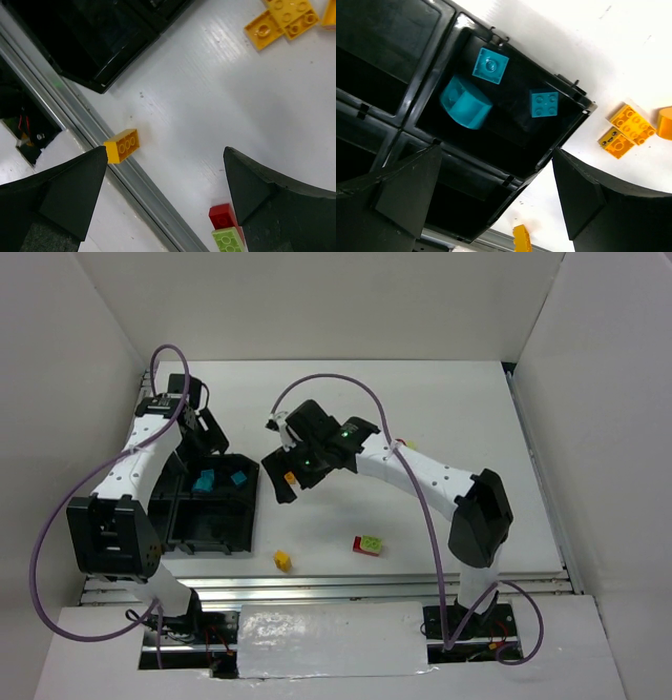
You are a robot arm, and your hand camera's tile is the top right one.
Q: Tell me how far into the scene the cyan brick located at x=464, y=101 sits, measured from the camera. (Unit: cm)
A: approximately 21.8 centimetres
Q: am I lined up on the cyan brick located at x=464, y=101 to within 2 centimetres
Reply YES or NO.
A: NO
